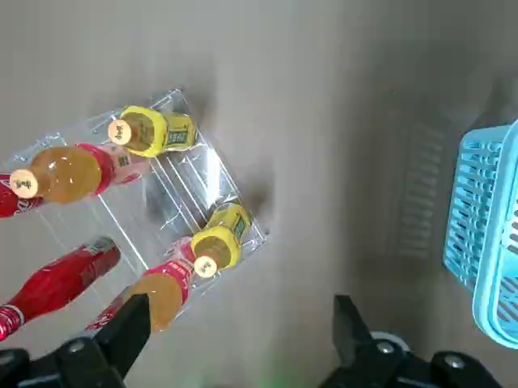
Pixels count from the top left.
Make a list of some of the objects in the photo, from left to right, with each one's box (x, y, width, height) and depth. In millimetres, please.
- red bottle: [0, 237, 121, 104]; 347 mm
- red bottle: [0, 173, 44, 44]; 335 mm
- clear plastic tray: [4, 90, 261, 224]; 588 mm
- pink-labeled juice bottle: [76, 143, 39, 53]; 382 mm
- pink-labeled juice bottle: [98, 143, 53, 41]; 439 mm
- yellow-labeled bottle: [108, 106, 89, 52]; 379 mm
- pink-labeled juice bottle: [124, 237, 71, 94]; 381 mm
- yellow-labeled bottle: [191, 202, 60, 76]; 411 mm
- blue plastic basket: [444, 120, 74, 228]; 448 mm

